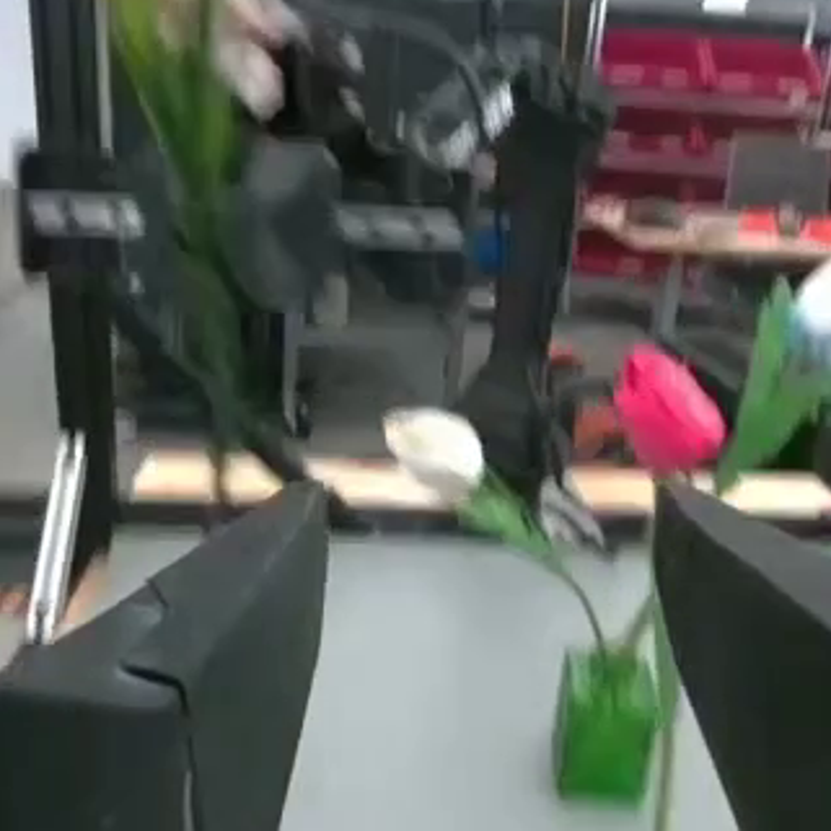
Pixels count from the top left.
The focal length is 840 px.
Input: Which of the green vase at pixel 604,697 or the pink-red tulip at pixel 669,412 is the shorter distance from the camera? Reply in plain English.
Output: The pink-red tulip, it seems.
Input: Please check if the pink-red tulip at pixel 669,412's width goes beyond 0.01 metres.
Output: Yes.
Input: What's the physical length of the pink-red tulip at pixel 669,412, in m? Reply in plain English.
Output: close to 0.047 metres
